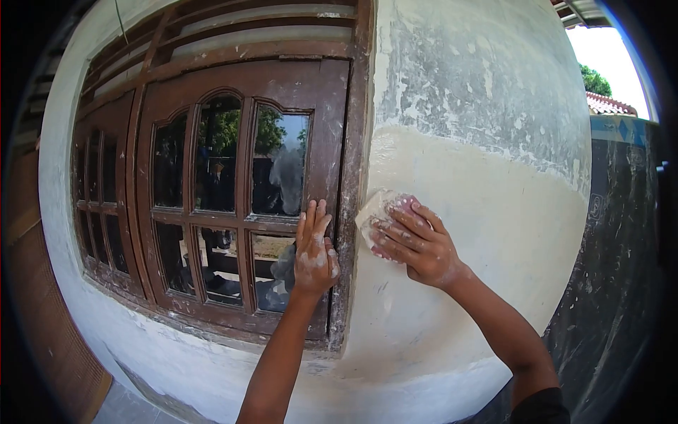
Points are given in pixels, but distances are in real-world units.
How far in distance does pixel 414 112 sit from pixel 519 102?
1.008 feet

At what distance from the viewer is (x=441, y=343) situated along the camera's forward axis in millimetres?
447

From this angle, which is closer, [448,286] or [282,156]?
[448,286]

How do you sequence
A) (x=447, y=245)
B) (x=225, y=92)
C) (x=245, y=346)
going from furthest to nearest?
(x=245, y=346), (x=225, y=92), (x=447, y=245)

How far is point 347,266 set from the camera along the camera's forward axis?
0.416 m

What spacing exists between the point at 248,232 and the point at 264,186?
0.314 feet

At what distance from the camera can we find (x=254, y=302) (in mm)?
442

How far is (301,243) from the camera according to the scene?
0.378 meters

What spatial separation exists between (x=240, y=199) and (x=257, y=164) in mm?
72

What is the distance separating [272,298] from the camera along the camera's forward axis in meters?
0.447

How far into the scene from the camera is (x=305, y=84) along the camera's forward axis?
340 mm

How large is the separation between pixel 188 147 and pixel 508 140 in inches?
26.65

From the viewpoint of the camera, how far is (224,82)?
327 millimetres

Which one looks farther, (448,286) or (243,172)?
(243,172)

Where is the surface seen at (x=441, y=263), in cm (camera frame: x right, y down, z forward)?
(14.2, 6.4, 27.0)

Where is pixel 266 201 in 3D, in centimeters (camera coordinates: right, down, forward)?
(-13.8, -3.0, 39.8)

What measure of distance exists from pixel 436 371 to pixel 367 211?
0.548 meters

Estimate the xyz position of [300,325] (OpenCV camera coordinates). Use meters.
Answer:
(-0.066, 0.185, 0.335)

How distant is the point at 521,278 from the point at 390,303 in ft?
1.301

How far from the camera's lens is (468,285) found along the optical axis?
0.934 feet

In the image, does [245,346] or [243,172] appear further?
[245,346]

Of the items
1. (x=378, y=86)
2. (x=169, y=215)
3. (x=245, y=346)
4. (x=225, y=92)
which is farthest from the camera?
(x=245, y=346)

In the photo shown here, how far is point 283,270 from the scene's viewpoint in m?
0.432
